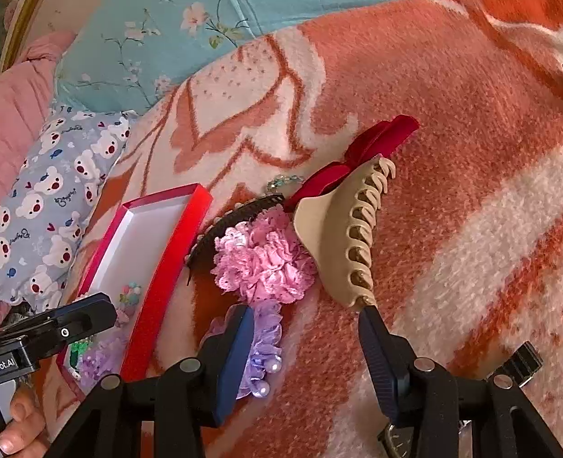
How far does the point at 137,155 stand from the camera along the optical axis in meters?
0.534

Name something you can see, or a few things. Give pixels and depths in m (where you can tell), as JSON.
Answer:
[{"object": "watch", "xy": [398, 442], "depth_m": 0.092}, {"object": "bear-print pillow", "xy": [47, 209]}]

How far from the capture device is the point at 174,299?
0.268 m

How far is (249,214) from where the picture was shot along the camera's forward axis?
261 millimetres

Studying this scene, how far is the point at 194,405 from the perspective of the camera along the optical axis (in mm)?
64

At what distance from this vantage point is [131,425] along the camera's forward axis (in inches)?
2.26

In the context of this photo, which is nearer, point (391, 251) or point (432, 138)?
point (391, 251)

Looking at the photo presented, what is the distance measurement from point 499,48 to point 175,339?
1.512 ft

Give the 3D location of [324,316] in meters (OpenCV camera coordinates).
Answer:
(0.027, 0.056, 0.174)

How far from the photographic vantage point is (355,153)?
0.728 ft

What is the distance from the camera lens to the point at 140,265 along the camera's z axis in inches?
13.00

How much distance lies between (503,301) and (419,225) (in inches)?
2.93

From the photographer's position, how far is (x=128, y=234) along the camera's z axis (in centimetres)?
39.9

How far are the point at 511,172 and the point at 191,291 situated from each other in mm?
290

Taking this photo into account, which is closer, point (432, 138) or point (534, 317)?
point (534, 317)

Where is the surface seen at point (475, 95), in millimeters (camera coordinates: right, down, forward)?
(170, -122, 186)

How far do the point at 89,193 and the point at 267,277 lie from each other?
1.907 ft

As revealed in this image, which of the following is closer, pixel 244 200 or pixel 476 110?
pixel 476 110
